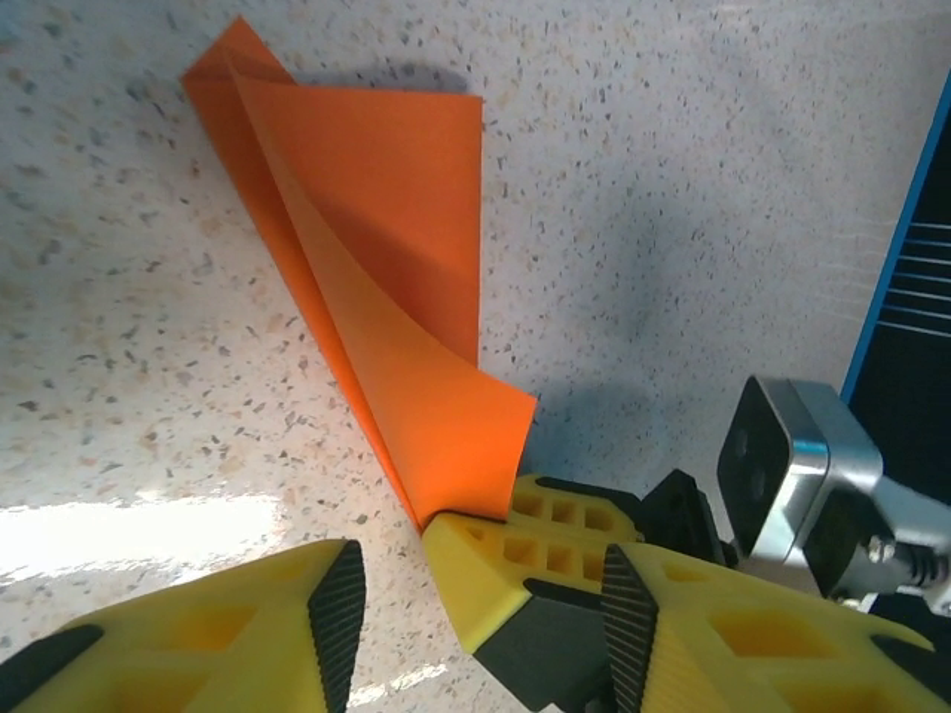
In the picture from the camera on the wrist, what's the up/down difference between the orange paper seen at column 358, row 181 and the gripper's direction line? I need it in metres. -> 0.046 meters up
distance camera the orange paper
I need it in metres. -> Around 0.142 meters
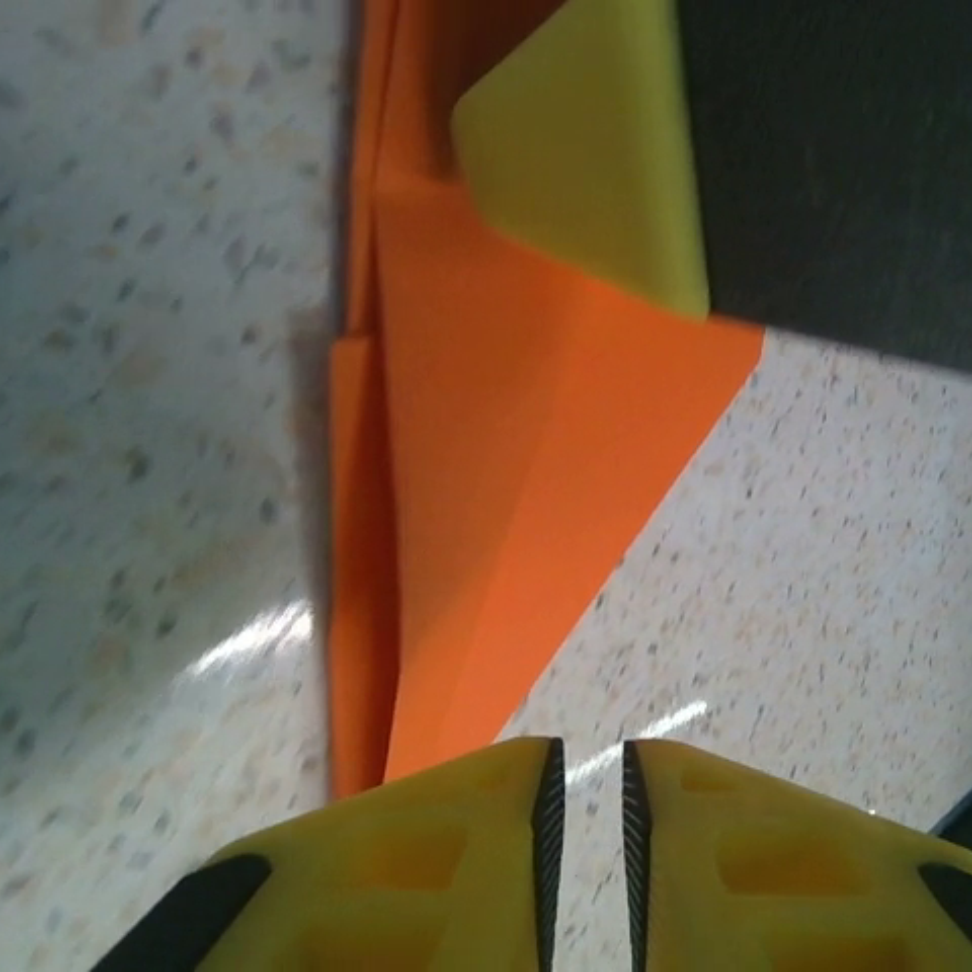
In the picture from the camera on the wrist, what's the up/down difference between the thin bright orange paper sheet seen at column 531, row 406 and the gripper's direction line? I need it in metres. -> 0.026 meters up
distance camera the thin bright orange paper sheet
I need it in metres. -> Around 0.129 meters
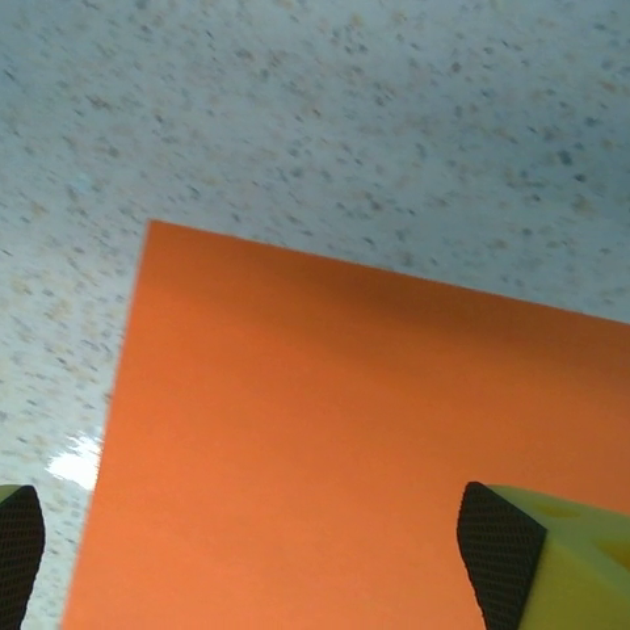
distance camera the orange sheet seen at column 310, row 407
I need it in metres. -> Around 0.179 meters
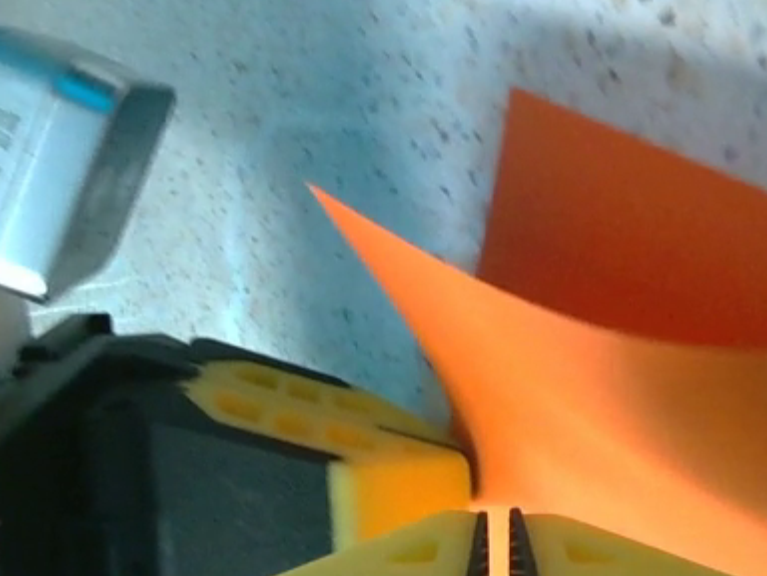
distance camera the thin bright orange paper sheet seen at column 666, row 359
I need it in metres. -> Around 0.119 meters
